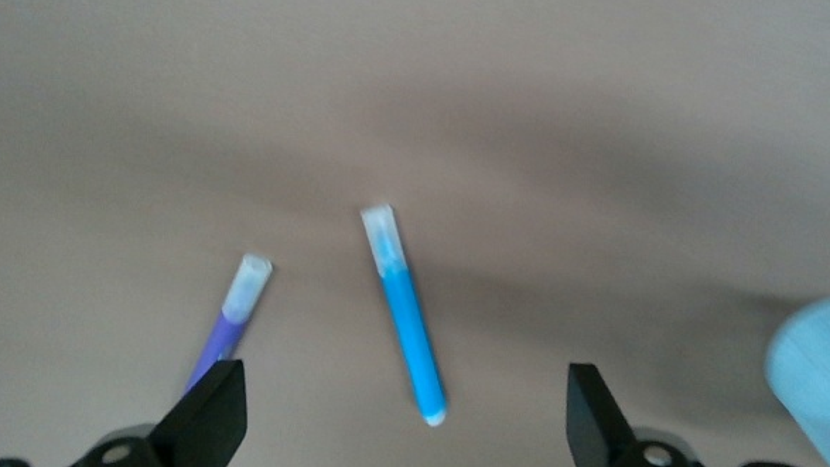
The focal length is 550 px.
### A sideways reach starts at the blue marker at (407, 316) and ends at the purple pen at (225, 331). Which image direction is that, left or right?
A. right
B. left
B

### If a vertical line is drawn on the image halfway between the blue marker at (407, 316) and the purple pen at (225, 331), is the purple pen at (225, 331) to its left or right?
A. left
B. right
A

